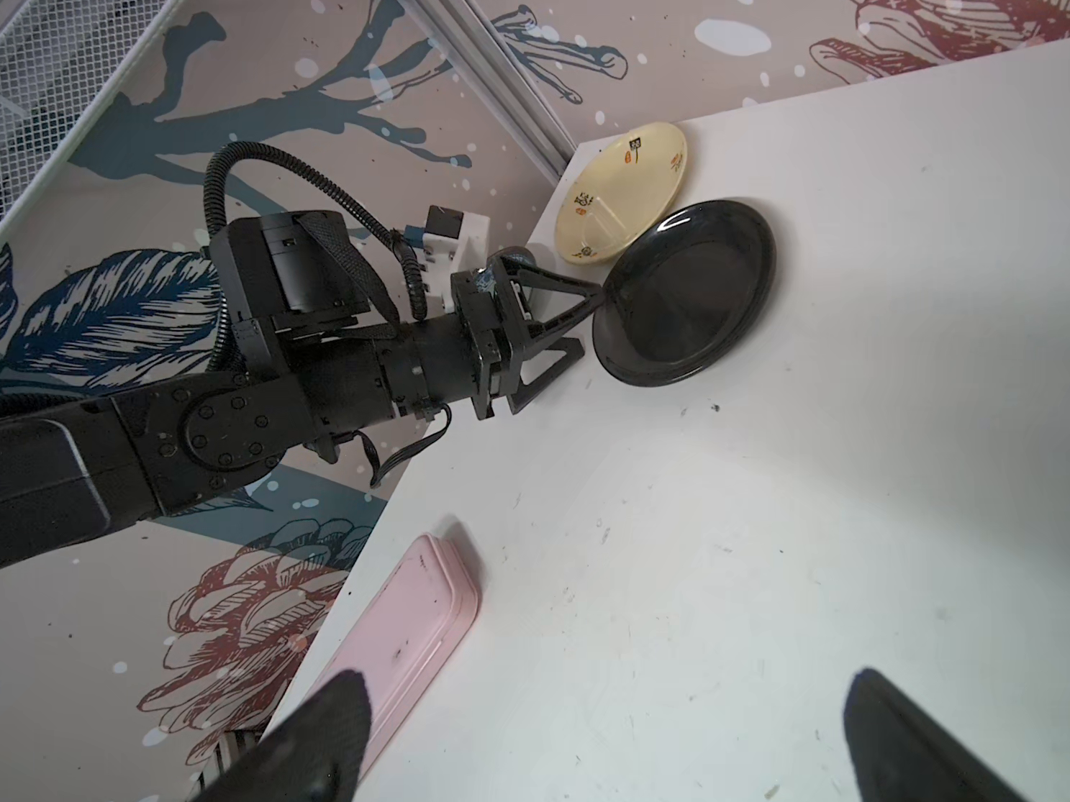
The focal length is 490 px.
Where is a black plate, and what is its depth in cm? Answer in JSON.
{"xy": [689, 284], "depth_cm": 37.2}
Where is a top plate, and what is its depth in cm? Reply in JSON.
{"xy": [622, 194], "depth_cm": 48.4}
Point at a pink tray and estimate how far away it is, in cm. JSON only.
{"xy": [406, 634], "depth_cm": 36.4}
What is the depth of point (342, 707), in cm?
8.5
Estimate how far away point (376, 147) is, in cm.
49.9
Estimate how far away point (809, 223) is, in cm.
33.5
